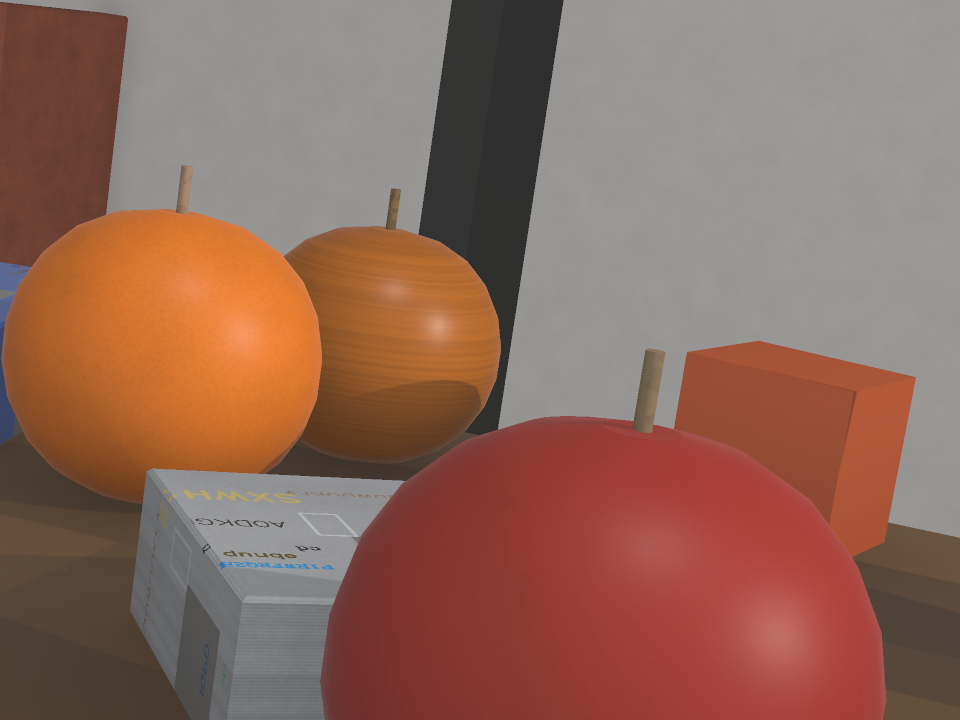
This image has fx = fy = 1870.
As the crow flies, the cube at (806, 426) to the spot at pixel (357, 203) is 282.9 centimetres.
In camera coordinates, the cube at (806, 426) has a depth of 43.4 centimetres.
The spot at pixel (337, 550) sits 29.7 centimetres from the camera.
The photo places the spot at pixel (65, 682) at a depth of 29.9 centimetres.
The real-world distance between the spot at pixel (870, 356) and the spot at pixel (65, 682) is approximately 297.3 centimetres.
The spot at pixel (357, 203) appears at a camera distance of 323.4 centimetres.
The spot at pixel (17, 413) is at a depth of 39.3 centimetres.
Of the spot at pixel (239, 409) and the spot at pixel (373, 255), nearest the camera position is the spot at pixel (239, 409).
